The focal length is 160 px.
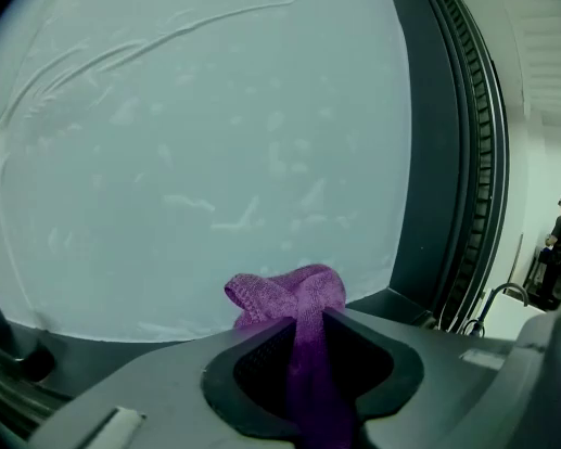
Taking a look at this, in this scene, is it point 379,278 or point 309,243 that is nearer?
point 309,243

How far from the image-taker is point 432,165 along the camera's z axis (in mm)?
120

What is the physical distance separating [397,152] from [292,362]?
20.1 centimetres

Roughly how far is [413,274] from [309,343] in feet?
0.453

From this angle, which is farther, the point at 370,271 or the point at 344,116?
the point at 370,271

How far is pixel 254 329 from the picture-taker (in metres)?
0.085

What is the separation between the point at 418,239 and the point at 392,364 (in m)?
0.149

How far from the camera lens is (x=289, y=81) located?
85 mm

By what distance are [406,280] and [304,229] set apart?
0.143m

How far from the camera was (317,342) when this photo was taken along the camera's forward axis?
0.093 meters

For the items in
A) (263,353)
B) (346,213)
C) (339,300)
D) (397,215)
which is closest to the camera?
(263,353)

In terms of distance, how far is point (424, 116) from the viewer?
11.7 centimetres

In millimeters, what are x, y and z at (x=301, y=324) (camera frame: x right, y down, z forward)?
(12, 66, 97)

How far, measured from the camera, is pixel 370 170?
0.122 metres

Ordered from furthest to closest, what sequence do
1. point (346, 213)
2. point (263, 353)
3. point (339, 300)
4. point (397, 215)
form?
point (397, 215) > point (346, 213) > point (339, 300) > point (263, 353)

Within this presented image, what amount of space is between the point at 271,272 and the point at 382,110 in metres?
0.168

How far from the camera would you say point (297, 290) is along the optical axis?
0.342 feet

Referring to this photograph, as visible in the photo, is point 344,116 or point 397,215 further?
point 397,215

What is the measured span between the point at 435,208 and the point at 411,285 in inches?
3.49

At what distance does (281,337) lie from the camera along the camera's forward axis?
8.2 centimetres

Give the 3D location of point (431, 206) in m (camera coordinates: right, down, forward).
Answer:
(0.150, -0.019, 0.125)

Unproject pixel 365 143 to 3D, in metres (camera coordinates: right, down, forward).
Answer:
(0.067, -0.066, 0.114)

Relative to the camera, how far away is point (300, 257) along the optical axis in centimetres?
11.9
